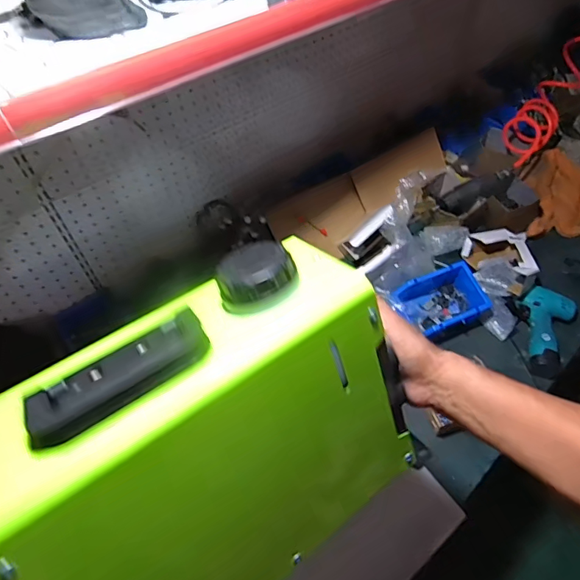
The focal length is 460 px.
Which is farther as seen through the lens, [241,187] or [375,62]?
[375,62]

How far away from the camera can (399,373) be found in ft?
1.583

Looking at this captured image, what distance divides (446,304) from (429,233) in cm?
19.0

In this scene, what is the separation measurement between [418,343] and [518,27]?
1309 mm

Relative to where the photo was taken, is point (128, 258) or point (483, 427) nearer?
point (483, 427)

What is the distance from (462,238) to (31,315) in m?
0.882

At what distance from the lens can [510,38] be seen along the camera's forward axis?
128.6 cm

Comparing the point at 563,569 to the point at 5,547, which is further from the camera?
the point at 563,569

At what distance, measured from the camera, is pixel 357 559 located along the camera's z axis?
778 mm

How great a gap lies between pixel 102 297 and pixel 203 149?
36.0cm

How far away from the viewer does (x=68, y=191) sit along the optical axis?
31.74 inches

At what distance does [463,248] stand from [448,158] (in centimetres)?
39.0

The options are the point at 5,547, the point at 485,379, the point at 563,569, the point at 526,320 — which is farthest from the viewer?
the point at 563,569

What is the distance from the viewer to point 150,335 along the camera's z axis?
14.83 inches

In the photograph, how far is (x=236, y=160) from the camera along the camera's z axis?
0.994 meters

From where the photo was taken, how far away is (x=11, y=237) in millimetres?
799

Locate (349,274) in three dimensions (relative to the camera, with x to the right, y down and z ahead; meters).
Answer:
(0.052, -0.015, 0.392)

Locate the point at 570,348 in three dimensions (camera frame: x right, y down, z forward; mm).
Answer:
(585, 119, 915)

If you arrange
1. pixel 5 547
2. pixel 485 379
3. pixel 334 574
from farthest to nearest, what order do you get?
pixel 334 574 > pixel 485 379 > pixel 5 547

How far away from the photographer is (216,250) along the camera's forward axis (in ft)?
3.475

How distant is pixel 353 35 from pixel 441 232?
495mm

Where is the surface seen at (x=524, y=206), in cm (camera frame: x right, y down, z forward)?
(58.2, -20.7, 106.0)

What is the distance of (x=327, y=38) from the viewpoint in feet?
3.042
